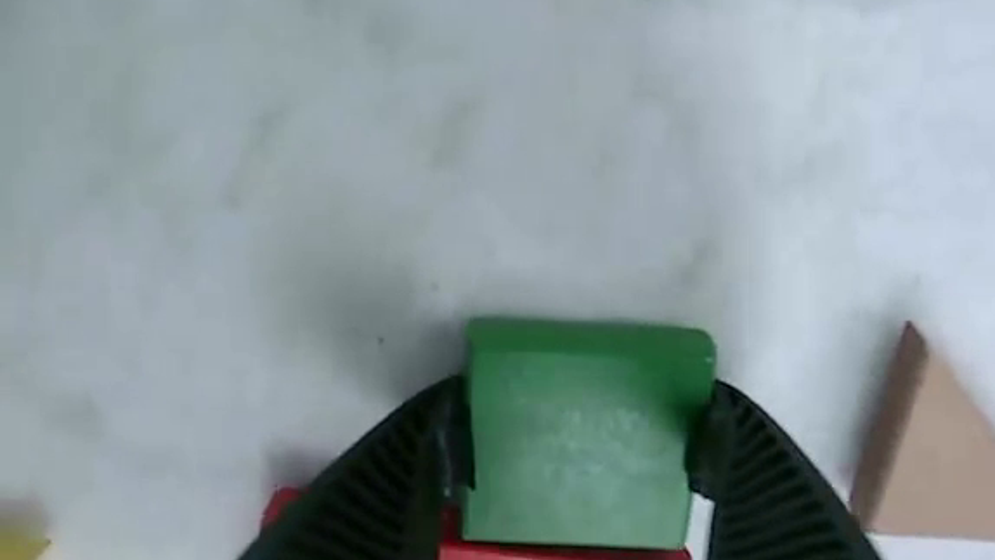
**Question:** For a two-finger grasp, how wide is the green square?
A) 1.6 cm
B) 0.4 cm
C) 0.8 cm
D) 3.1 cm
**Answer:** D

